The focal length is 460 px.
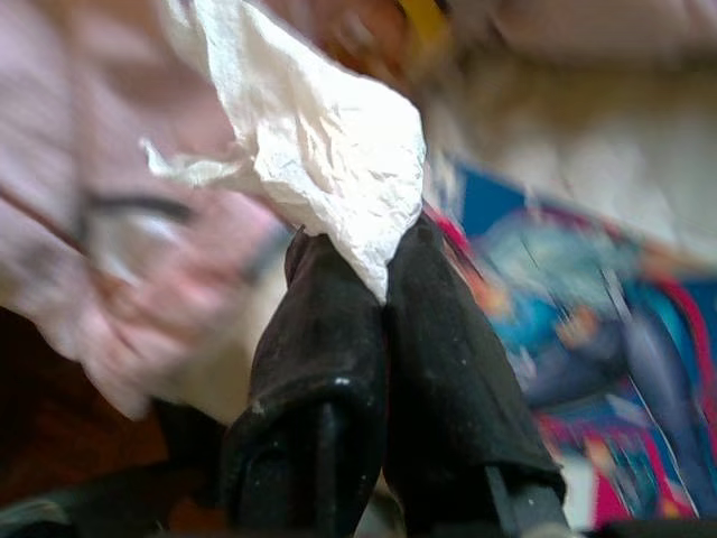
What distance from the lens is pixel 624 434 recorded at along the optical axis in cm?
19.5

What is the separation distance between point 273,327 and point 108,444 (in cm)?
93.5

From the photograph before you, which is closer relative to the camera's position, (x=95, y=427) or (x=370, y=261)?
(x=370, y=261)

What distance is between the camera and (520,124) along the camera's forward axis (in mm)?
206

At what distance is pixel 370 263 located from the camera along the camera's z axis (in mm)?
63

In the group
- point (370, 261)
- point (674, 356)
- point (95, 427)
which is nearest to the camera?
point (370, 261)

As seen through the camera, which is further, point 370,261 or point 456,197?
point 456,197

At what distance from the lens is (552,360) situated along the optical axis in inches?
7.78

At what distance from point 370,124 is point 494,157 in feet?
0.47

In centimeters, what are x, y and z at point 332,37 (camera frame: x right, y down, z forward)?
(-1.0, -9.3, 18.6)

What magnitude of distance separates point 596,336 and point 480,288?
0.05 meters

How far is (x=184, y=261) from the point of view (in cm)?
20.1

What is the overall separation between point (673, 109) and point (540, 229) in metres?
0.09

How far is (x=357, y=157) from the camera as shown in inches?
2.82

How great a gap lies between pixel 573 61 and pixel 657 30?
36 millimetres

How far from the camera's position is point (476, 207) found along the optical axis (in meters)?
0.20

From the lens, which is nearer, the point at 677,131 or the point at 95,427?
the point at 677,131

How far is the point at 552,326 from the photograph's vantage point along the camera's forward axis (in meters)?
0.20

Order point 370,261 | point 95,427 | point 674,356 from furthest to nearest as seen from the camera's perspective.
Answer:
1. point 95,427
2. point 674,356
3. point 370,261

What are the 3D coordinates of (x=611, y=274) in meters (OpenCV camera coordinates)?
(0.111, 0.005, 0.196)

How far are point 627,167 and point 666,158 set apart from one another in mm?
19

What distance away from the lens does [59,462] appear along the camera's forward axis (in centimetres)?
82.9

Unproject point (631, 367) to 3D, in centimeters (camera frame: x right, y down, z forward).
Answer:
(11.9, 4.5, 19.4)
